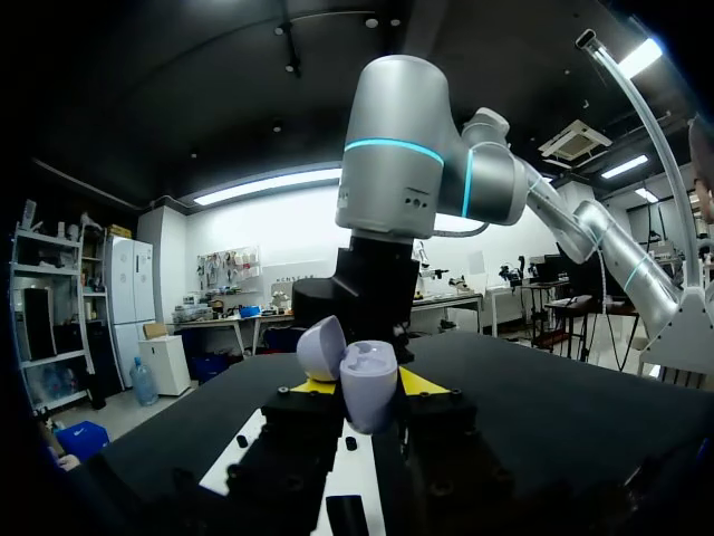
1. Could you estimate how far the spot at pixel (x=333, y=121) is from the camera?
256 cm
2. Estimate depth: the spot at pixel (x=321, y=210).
314 cm
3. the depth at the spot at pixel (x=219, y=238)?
301 cm
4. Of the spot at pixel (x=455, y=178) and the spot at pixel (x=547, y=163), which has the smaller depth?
the spot at pixel (x=455, y=178)
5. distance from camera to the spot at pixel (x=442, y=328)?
302 cm
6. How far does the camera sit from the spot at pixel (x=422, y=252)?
277 cm
